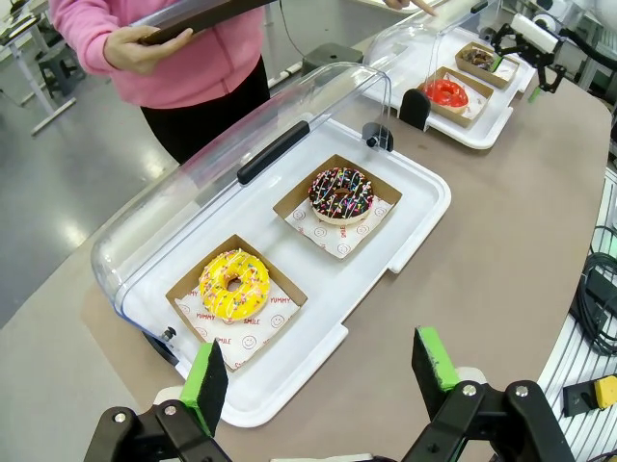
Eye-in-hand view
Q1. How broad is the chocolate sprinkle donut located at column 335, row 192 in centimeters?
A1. 9.1 cm

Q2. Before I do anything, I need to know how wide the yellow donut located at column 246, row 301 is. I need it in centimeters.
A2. 9.0 cm

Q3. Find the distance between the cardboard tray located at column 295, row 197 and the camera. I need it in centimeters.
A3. 51.1 cm

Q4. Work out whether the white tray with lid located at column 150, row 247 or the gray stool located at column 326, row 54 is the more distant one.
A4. the gray stool

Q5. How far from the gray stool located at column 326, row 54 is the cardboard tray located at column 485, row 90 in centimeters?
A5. 120.7 cm

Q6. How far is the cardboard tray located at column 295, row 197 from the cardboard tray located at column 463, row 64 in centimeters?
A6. 54.4 cm

